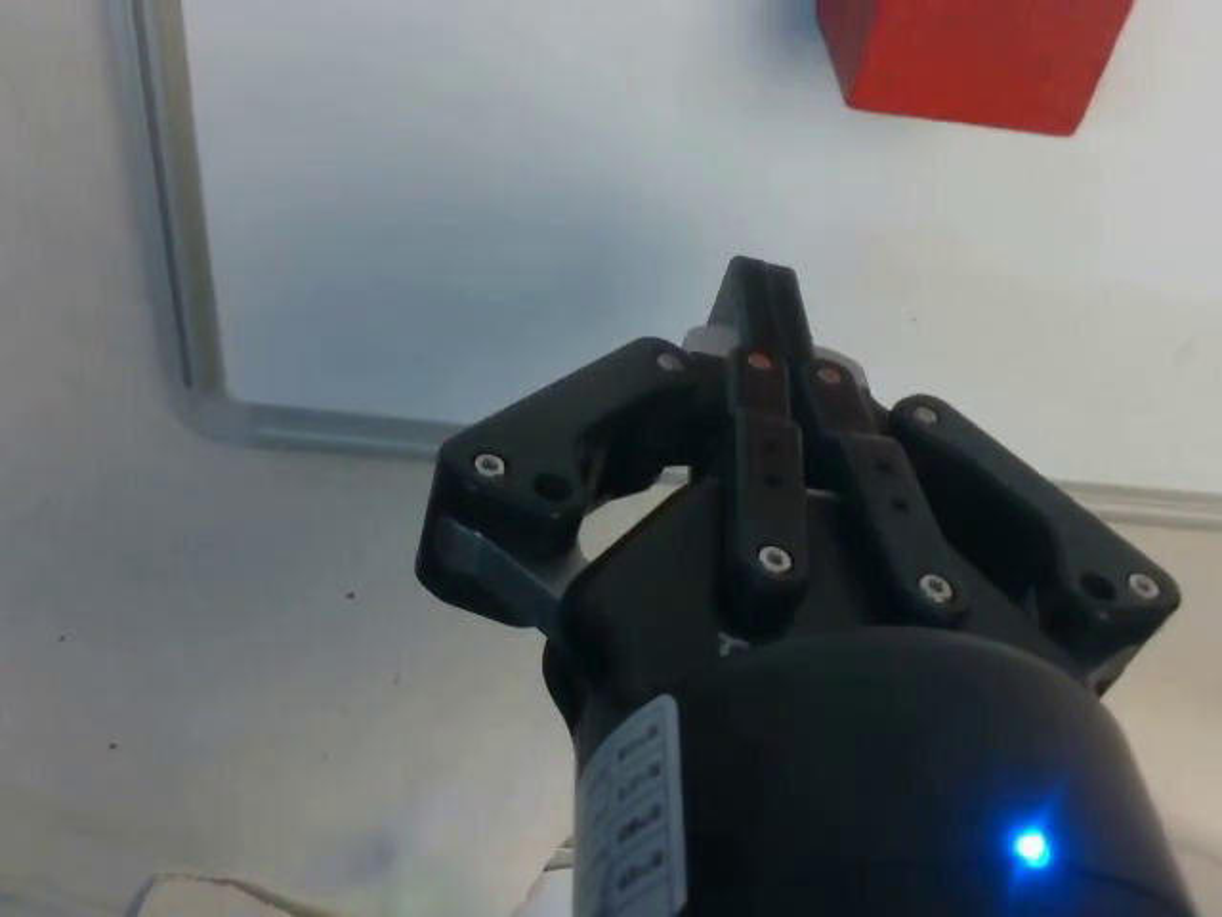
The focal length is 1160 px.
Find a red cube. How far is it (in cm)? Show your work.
Position in the image: (972, 58)
Opposite edges: (833, 68), (1104, 68)
Size in pixels = 1104 − 833 = 271 px
True size ≈ 5.4 cm
Depth = focal length × true size / size in pixels = 1160 × 5.4 / 271 = 23.1 cm
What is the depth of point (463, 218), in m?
0.317
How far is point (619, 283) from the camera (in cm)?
33.1
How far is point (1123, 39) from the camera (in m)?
0.285
